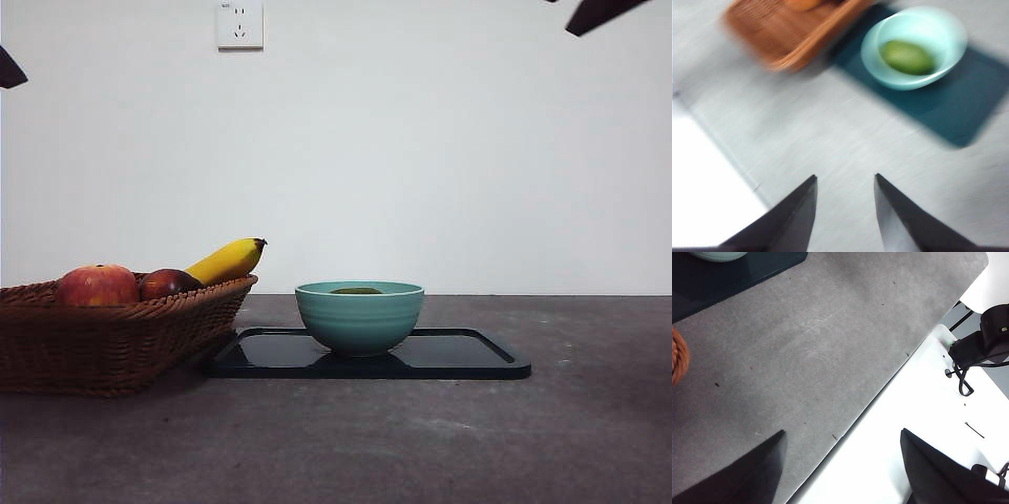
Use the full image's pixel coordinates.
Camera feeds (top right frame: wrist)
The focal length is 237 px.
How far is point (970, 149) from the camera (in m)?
0.321
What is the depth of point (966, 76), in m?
0.355
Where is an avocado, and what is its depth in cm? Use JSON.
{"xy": [907, 56], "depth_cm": 33.3}
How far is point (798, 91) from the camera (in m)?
0.413
